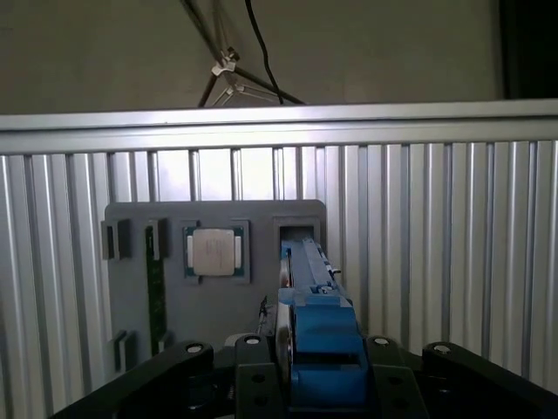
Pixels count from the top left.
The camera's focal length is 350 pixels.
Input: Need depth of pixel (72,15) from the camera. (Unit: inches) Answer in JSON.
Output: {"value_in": 44.0}
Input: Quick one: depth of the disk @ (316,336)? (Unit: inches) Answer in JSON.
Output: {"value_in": 4.4}
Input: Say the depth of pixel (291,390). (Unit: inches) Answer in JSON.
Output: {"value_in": 4.1}
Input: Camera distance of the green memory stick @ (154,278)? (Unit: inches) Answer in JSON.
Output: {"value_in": 12.1}
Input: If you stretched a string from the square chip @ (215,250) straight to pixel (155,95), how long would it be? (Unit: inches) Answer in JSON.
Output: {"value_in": 38.7}
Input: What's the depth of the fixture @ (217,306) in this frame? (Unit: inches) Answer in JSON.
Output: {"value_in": 12.7}
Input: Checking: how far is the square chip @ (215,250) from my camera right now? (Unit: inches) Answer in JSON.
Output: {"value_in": 12.1}
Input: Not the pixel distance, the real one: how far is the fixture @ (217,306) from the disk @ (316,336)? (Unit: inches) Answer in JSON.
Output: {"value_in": 9.0}
